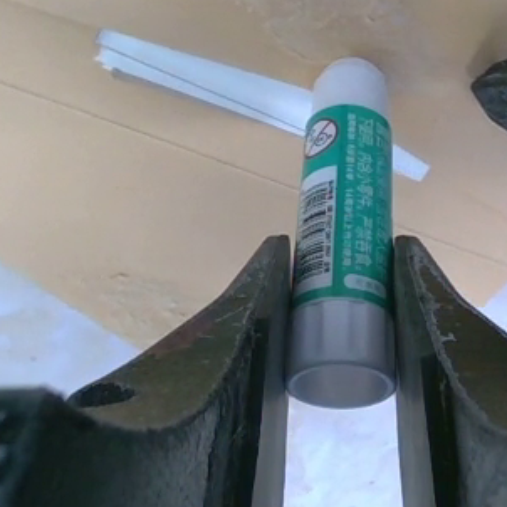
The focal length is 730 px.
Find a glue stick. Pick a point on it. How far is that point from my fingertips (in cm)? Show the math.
Where the fingertips would meet: at (345, 251), depth ≈ 14.9 cm
Glue stick: at (341, 296), depth ≈ 12.6 cm
Ahead = object depth − fingertip depth = 12.6 − 14.9 = -2.3 cm
Right of the fingertips ≈ 0.0 cm
Down from the fingertips ≈ 0.5 cm
Total distance = √(ahead² + right² + down²) = √((-2.3)² + 0.0² + 0.5²) = 2.4 cm
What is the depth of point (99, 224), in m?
0.180
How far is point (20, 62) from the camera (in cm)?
14.9
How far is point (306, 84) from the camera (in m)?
0.176
